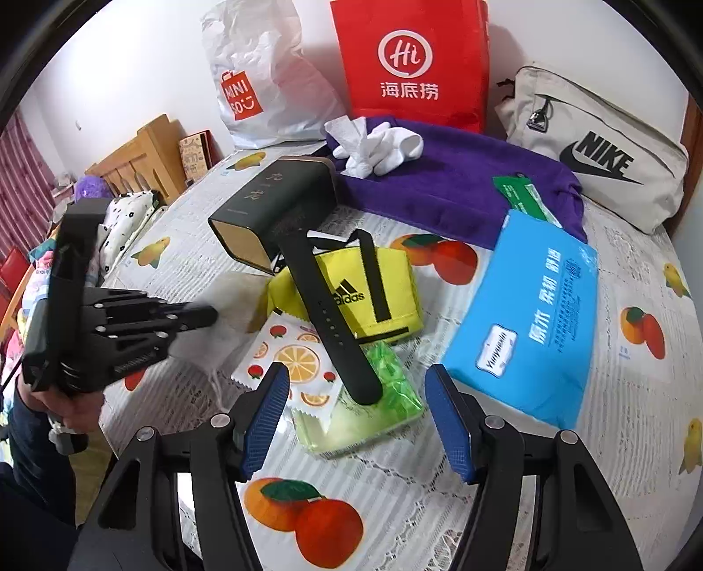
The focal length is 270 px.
Compare the depth of point (275, 150) and point (287, 167); which is closer to the camera?
point (287, 167)
Tell me the distance between point (241, 265) and point (275, 150). Roughly is fine.
30 cm
So how far away from us is point (241, 265) in this picture? Roughly is fine.
27 cm
Please estimate how far point (253, 272) lies from point (420, 351). Roughly is fine.
18 cm
What distance is point (470, 274) from the camera at? Roughly is fine.
22 cm
Range to point (553, 413)? Roughly is fine.
10 cm
Okay, point (253, 272) versus point (420, 351): which one's closer to the camera?
point (420, 351)
